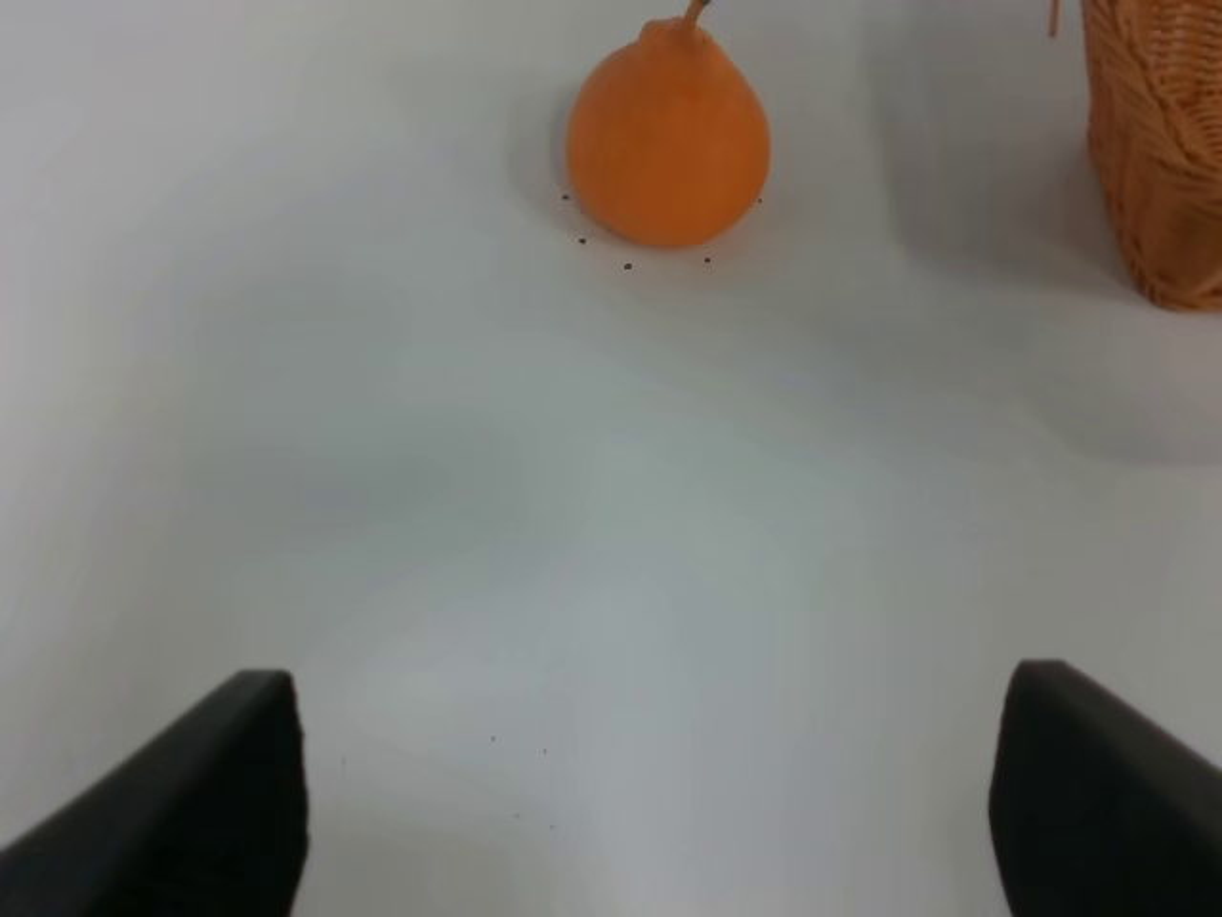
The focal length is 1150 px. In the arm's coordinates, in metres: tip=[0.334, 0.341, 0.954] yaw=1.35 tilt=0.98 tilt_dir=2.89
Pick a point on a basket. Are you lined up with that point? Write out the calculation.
Basket: at (1158, 153)
Spot straight below the gripper: below the image
Offset right in the image ≈ 0.201 m
Offset up in the image ≈ 0.283 m
Image right, in the arm's axes = (cos(yaw), sin(yaw)) = (cos(1.35), sin(1.35)) = (0.219, 0.976)
Image up, in the arm's axes = (-sin(yaw), cos(yaw)) = (-0.976, 0.219)
Move = offset right × image right + offset up × image up = 0.201 × (0.219, 0.976) + 0.283 × (-0.976, 0.219) = (-0.232, 0.258) m
Target = tip + move = (0.334, 0.341) + (-0.232, 0.258) = (0.102, 0.599) m
Length of the move = √((-0.232)² + 0.258²) = 0.347 m
Lined up (within 0.02 m)? 0.347 ≥ 0.02, so no
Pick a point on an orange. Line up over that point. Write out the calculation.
Orange: at (669, 138)
Spot straight below the gripper: below the image
Offset right in the image ≈ 0.026 m
Offset up in the image ≈ 0.308 m
Image right, in the arm's axes = (cos(yaw), sin(yaw)) = (cos(1.35), sin(1.35)) = (0.219, 0.976)
Image up, in the arm's axes = (-sin(yaw), cos(yaw)) = (-0.976, 0.219)
Move = offset right × image right + offset up × image up = 0.026 × (0.219, 0.976) + 0.308 × (-0.976, 0.219) = (-0.295, 0.093) m
Target = tip + move = (0.334, 0.341) + (-0.295, 0.093) = (0.039, 0.434) m
Length of the move = √((-0.295)² + 0.093²) = 0.309 m
Lined up before the move (within 0.02 m)? 0.309 ≥ 0.02, so no
